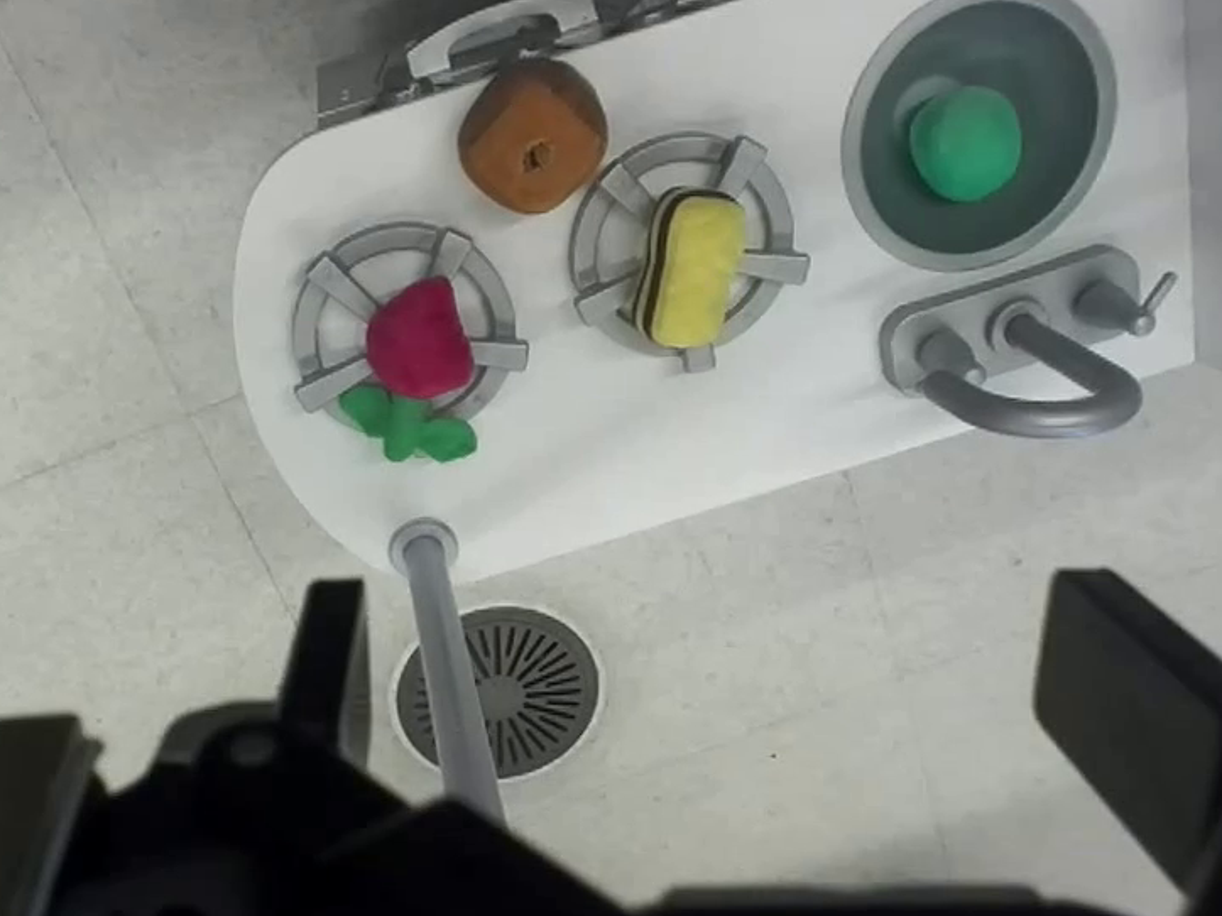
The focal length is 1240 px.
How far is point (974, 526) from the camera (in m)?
1.370
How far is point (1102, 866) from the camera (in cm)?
159.1
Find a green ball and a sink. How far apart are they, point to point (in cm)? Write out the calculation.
Green ball: at (964, 142), depth ≈ 71.4 cm
Sink: at (1058, 103), depth ≈ 72.1 cm
Difference across the image ≈ 6.3 cm
Depth difference = 72.1 - 71.4 = 0.7 cm
Straight-line distance = sqrt(difference across the image^2 + depth difference^2) = sqrt(6.3^2 + 0.7^2) = 6.3 cm
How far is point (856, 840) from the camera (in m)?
1.538
